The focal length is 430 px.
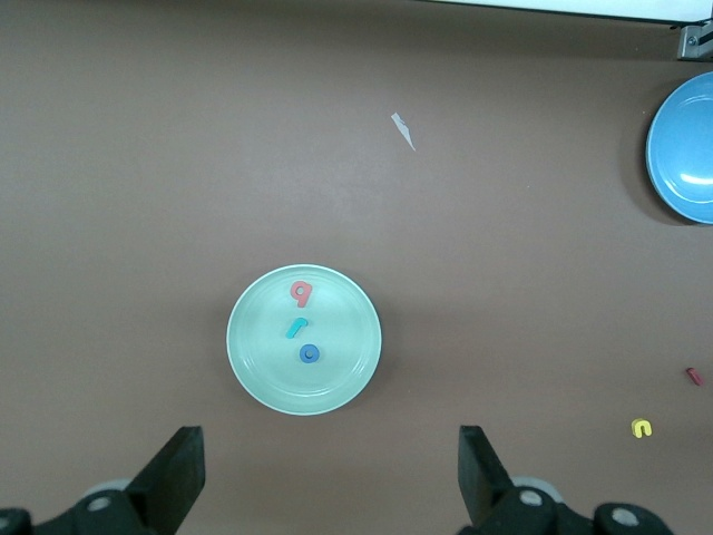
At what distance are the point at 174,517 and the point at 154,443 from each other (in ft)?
1.751

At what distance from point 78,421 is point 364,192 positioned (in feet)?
1.615

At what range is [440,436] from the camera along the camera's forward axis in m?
0.602

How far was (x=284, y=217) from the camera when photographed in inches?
22.32

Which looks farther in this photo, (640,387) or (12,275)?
(640,387)

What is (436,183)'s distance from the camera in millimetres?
572

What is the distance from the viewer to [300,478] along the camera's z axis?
597 mm

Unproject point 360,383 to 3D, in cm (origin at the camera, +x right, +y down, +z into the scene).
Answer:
(0.1, 14.6, 56.5)

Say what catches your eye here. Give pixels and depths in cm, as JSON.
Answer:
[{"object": "green plate", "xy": [257, 373], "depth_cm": 57.0}]

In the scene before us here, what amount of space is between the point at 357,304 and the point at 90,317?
1.154 feet

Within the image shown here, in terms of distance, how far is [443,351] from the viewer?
0.592m

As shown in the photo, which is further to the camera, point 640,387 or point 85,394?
point 640,387

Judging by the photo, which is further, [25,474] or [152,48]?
[25,474]

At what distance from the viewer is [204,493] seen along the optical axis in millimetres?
592

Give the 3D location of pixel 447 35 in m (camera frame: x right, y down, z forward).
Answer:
(0.113, -0.307, 0.555)

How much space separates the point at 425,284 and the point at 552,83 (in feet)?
1.035

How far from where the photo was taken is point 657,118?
0.557m

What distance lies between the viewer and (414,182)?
0.571 metres
